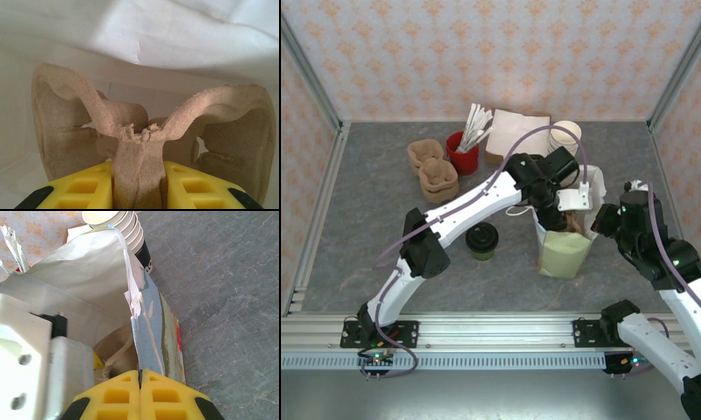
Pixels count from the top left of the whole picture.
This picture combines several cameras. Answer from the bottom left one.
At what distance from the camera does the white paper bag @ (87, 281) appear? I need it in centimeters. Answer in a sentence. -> In this image, the depth of the white paper bag @ (87, 281) is roughly 21.3 cm.
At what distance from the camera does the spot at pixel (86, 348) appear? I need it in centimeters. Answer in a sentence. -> In this image, the depth of the spot at pixel (86, 348) is roughly 10.7 cm.
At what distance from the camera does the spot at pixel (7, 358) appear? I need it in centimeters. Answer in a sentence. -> In this image, the depth of the spot at pixel (7, 358) is roughly 9.2 cm.
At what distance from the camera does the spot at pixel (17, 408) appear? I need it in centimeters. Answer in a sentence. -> In this image, the depth of the spot at pixel (17, 408) is roughly 7.9 cm.
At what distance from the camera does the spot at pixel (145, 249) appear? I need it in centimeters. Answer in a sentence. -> In this image, the depth of the spot at pixel (145, 249) is roughly 37.8 cm.
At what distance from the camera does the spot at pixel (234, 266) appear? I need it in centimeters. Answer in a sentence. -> In this image, the depth of the spot at pixel (234, 266) is roughly 36.6 cm.
